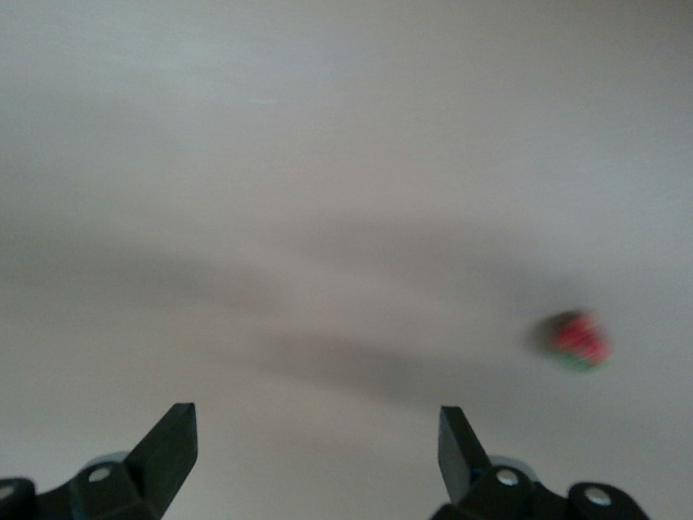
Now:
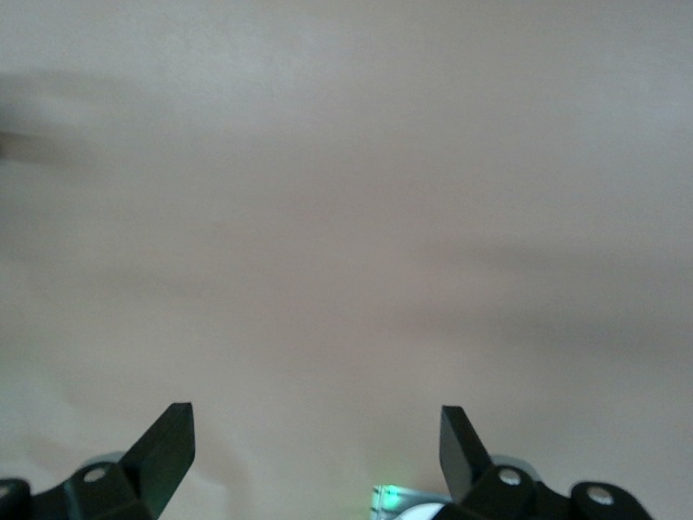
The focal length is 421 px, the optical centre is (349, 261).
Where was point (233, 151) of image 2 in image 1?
[64, 328]
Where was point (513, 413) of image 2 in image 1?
out of view
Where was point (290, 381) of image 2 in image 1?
out of view
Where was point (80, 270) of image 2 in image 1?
out of view
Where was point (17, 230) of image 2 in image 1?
out of view
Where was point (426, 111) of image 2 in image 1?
[411, 336]
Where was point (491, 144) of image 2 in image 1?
[502, 404]
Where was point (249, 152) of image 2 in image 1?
[94, 336]
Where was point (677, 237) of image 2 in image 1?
out of view
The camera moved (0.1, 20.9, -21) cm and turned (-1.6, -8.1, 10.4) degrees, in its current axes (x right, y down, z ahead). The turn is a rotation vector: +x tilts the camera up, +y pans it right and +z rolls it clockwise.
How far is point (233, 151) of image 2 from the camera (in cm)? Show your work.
Match in image 1: (64, 328)
Lens distortion: small
Corrected for the turn = (64, 328) rotated by (1.6, 8.1, -10.4) degrees = (158, 352)
Parallax in y = 352 - 151 = 201 px
Pixels from centre = 352 - 261 = 91 px
Depth = (focal length * move down - pixels from centre * move ahead) / parallax = (421 * 20.9 - 91 * (-21)) / 201 = (8798.9 - (-1911)) / 201 = 10709.9 / 201 = 53.3 cm
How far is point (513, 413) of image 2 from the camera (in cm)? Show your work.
Match in image 1: out of view, so can't triangulate
Estimated depth ≈ 59.3 cm
